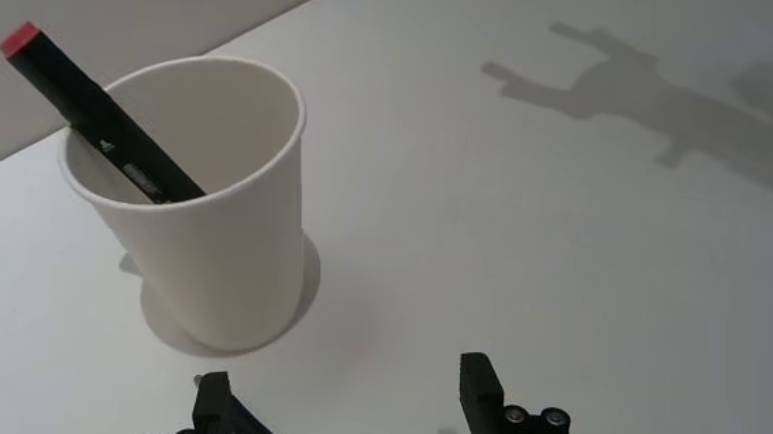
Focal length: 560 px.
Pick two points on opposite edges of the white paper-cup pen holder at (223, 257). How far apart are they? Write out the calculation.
Actual size ≈ 12.2 cm
Opposite edges: (136, 72), (301, 297)
Size in pixels = √((301 − 136)² + (297 − 72)²) = 279 px
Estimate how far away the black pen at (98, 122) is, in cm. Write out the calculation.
Actual size ≈ 1.8 cm
Opposite edges: (83, 138), (117, 104)
Size in pixels = √((117 − 83)² + (138 − 104)²) = 48 px
Distance from the camera = focal length × actual size / size in pixels = 560 × 1.8 / 48 = 21.0 cm
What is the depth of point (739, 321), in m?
0.252
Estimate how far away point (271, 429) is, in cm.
22.6
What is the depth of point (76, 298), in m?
0.290
